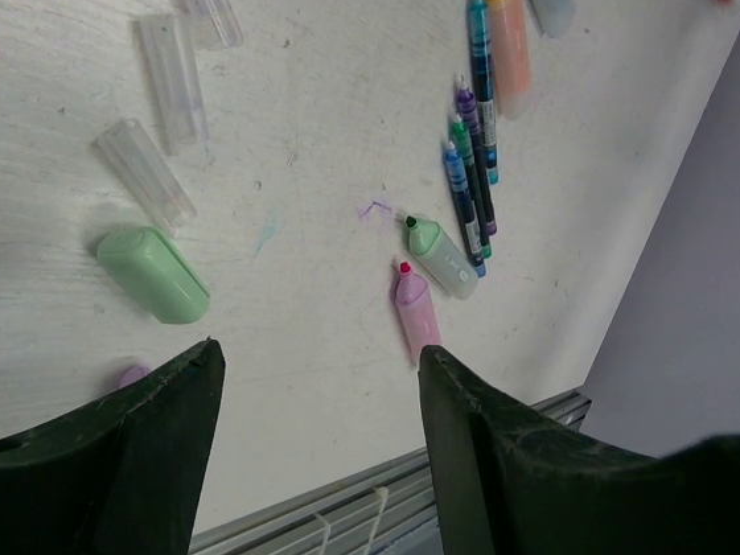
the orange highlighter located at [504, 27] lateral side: right
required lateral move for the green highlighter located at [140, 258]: left
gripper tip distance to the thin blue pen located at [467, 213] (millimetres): 210
